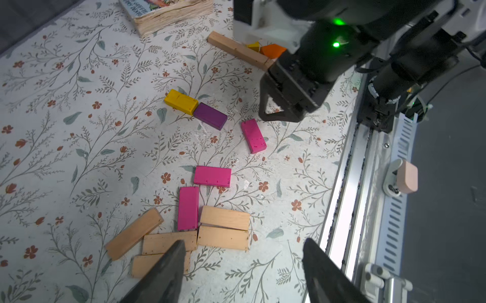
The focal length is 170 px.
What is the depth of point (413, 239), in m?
0.28
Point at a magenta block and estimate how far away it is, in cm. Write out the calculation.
Position in the image: (187, 209)
Endpoints: (178, 208), (198, 209)
Apparent size = sqrt((198 - 178)^2 + (209 - 208)^2) = 20 px
True size ≈ 3.1 cm
Distance = focal length * true size / apparent size = 170 * 3.1 / 20 = 26.4 cm
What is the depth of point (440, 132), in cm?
36.8
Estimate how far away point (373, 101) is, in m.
0.37
